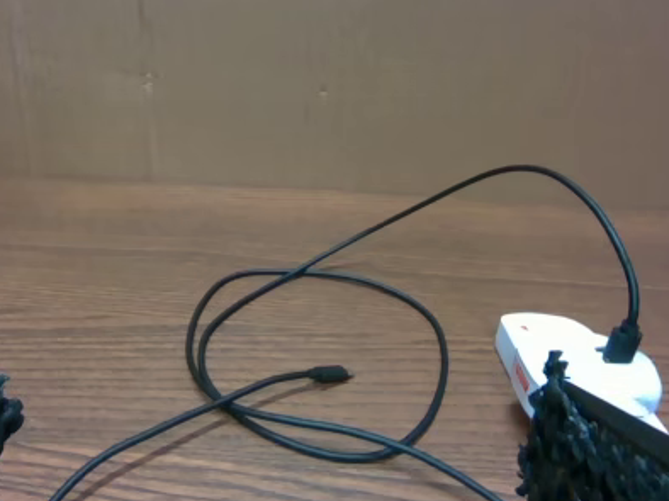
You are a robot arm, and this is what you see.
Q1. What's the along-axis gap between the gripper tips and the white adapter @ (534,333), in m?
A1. About 0.223 m

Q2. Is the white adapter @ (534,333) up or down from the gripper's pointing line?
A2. Down

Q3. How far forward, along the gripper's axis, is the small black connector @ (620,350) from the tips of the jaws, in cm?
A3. About 16.2 cm

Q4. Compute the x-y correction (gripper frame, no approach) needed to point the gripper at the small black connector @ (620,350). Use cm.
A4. 18.5 cm to the right / 12.0 cm down

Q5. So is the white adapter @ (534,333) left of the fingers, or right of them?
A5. Right

